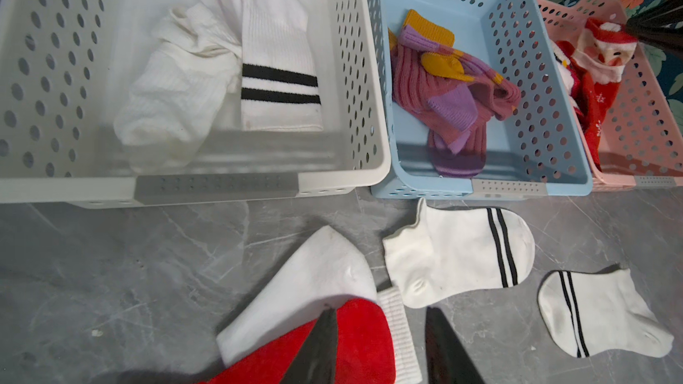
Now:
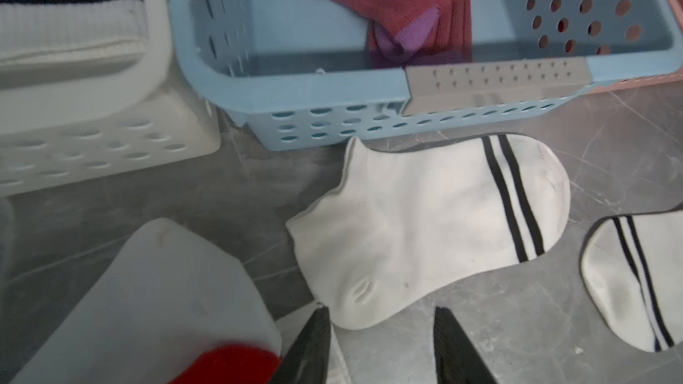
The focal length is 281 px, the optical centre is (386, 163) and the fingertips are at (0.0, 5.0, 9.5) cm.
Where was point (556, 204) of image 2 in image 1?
[526, 256]
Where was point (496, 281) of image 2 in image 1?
[489, 296]
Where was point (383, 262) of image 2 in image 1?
[429, 272]
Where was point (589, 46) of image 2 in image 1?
[550, 168]
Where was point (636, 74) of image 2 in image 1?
[567, 194]
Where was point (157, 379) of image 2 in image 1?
[322, 312]
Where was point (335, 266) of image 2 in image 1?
[404, 269]
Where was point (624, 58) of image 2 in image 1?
[563, 185]
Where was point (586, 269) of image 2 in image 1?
[541, 299]
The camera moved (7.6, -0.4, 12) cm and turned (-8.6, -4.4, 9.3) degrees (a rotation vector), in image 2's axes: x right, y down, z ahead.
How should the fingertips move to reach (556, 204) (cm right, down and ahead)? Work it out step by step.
In image 1: (526, 256)
Lens distortion: small, but non-square pixels can throw off triangulation
Estimated depth ≈ 18.2 cm
Right of the camera ≈ 11.1 cm
Down from the camera ≈ 2.5 cm
From the fingertips = (right, down, depth) - fingertips = (11.1, 2.5, 18.2) - (0.0, 5.0, 9.5) = (11.1, -2.5, 8.7) cm
If I closed now, would that point be between the fingertips? no
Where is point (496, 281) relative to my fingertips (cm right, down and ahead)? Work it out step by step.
In image 1: (489, 296)
Lens distortion: small, but non-square pixels can throw off triangulation
Estimated depth ≈ 17.2 cm
Right of the camera ≈ 6.8 cm
Down from the camera ≈ 6.8 cm
From the fingertips = (right, down, depth) - fingertips = (6.8, 6.8, 17.2) - (0.0, 5.0, 9.5) = (6.8, 1.8, 7.7) cm
If I closed now, would that point be between the fingertips? no
